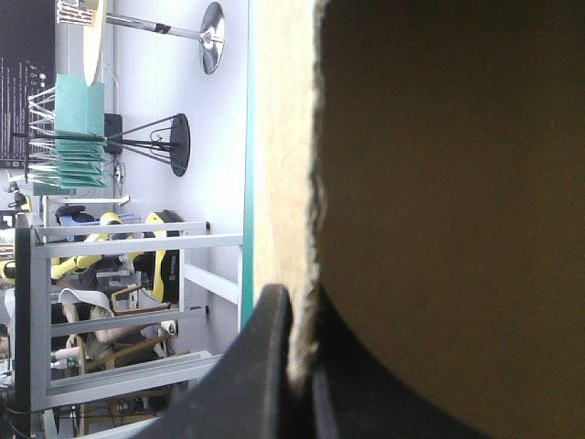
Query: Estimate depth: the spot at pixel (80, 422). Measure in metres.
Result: 2.45 m
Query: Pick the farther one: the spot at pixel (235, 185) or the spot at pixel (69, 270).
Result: the spot at pixel (69, 270)
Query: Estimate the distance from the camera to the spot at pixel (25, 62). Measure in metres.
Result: 3.55 m
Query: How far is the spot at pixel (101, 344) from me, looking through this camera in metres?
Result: 3.01 m
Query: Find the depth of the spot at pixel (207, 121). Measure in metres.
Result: 2.91 m
